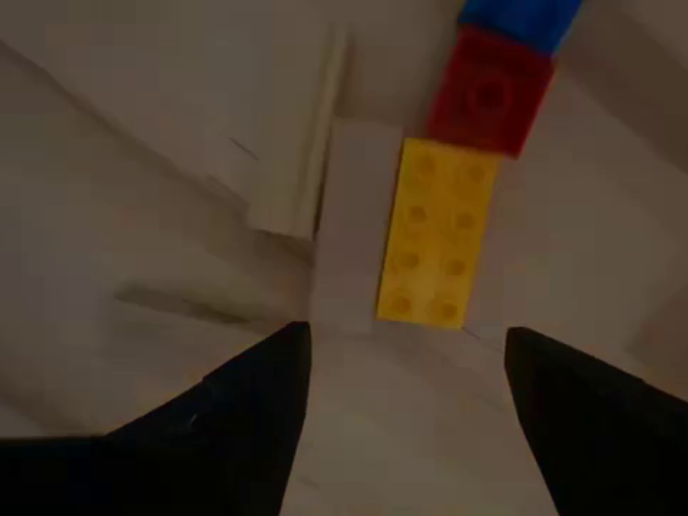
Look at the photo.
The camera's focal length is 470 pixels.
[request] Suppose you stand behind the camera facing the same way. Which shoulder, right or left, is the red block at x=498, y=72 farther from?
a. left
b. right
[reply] a. left
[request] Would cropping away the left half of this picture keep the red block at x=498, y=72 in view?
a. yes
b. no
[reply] a. yes
